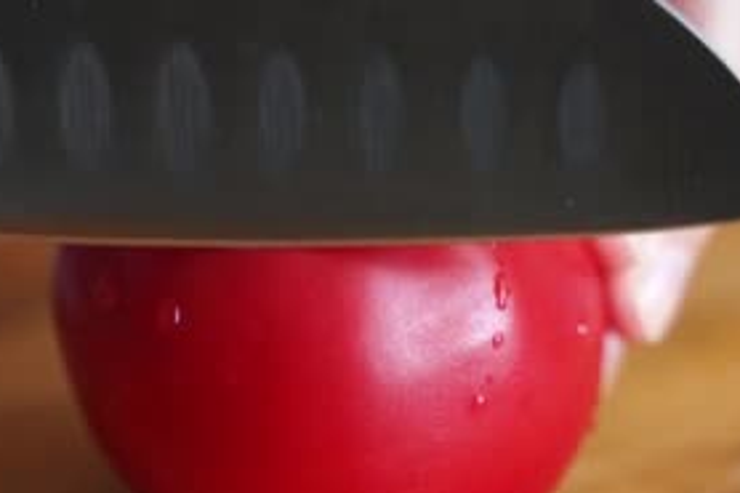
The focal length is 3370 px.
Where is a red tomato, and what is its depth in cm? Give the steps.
Position in the image: (339, 387)
Edge pixels: (73, 382), (594, 398)
Size in pixels = √((594 − 73)² + (398 − 382)²) = 521 px
True size ≈ 6.7 cm
Depth = focal length × true size / size in pixels = 3370 × 6.7 / 521 = 43.3 cm
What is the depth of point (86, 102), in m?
0.423
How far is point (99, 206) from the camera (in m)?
0.422
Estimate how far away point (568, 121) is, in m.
0.403
